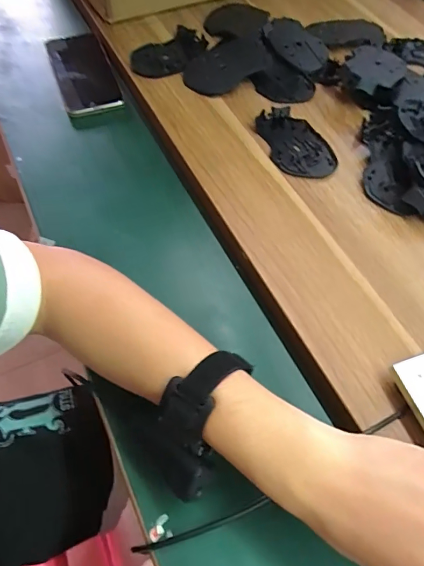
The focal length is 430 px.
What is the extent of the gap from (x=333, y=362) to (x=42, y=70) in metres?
0.57

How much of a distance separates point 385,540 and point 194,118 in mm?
466

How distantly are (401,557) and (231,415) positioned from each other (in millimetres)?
116

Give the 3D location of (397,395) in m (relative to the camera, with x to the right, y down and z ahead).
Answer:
(0.155, 0.094, 0.356)

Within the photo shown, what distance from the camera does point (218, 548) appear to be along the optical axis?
0.32 meters

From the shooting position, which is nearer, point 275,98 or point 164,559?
point 164,559

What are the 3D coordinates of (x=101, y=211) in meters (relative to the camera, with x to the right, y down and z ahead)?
(-0.133, -0.086, 0.511)

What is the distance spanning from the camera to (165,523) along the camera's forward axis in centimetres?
32.5

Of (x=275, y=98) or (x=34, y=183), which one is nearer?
(x=34, y=183)

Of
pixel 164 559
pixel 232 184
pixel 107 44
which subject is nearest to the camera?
pixel 164 559

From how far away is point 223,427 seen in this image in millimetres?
275

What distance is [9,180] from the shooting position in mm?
1368

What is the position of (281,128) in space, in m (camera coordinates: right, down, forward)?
(0.086, -0.191, 0.528)

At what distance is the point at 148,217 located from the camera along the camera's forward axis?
0.51 m

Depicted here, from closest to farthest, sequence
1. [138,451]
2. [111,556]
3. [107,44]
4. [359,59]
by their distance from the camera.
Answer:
1. [138,451]
2. [359,59]
3. [107,44]
4. [111,556]

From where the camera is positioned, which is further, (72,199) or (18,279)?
(72,199)

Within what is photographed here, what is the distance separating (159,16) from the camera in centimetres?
65.2

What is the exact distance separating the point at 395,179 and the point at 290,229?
0.474 feet

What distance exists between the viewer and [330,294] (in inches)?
16.23

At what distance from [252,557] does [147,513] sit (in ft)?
0.28

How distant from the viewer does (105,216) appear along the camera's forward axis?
1.681 feet

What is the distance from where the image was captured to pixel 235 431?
273 millimetres

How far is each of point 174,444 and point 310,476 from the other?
104mm
